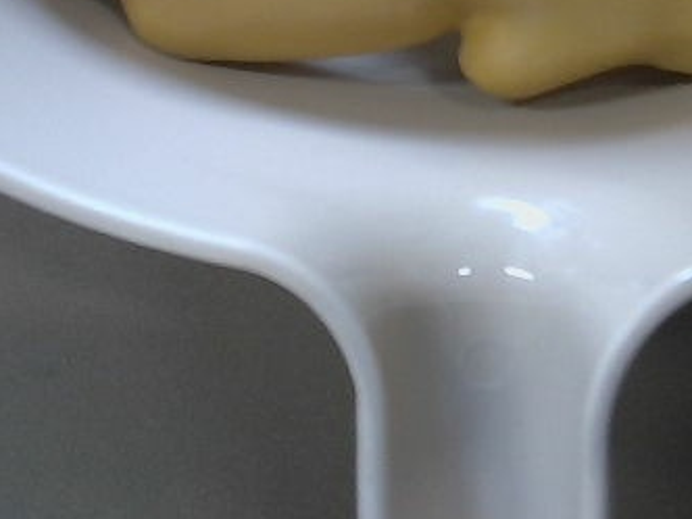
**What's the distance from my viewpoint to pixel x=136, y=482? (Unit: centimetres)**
19.6 centimetres.

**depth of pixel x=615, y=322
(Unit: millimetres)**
124 millimetres.

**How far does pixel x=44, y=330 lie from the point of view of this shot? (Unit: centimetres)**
18.9 centimetres.

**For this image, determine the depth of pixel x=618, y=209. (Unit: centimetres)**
12.9 centimetres.

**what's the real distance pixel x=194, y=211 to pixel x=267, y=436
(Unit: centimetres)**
7.4 centimetres.

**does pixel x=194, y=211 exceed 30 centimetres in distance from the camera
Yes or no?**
No.

